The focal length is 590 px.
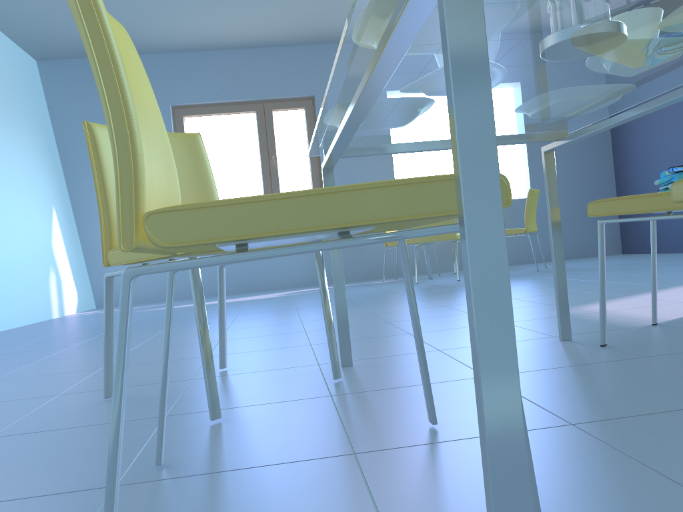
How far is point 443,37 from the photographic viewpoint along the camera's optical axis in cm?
46

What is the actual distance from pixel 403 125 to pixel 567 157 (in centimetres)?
569

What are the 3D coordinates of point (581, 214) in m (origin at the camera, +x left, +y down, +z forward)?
(-2.62, -0.46, 6.46)

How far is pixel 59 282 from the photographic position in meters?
5.10

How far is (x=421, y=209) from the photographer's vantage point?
623mm

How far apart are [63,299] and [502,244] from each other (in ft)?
17.5

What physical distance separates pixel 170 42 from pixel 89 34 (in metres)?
5.62

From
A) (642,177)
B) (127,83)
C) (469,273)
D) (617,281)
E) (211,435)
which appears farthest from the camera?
(642,177)

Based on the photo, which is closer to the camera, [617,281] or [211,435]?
[211,435]

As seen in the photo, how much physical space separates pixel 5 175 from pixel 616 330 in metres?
4.43

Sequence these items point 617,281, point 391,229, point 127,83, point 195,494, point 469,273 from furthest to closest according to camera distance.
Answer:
point 617,281
point 391,229
point 195,494
point 127,83
point 469,273

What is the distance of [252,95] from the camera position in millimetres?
6083

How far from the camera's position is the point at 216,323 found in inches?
124

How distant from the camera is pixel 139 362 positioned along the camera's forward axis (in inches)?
80.6

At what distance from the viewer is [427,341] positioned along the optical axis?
1905mm

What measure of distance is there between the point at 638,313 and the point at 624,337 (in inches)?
19.3

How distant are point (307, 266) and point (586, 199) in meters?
3.14

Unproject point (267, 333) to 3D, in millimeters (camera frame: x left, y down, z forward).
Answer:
(312, 329, 2504)

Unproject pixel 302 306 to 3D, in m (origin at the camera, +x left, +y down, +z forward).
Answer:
(0.25, 0.32, 3.73)

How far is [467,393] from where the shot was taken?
47.4 inches

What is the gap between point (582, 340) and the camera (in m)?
1.66

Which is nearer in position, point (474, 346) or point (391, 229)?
point (474, 346)

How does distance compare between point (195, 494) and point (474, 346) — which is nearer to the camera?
point (474, 346)
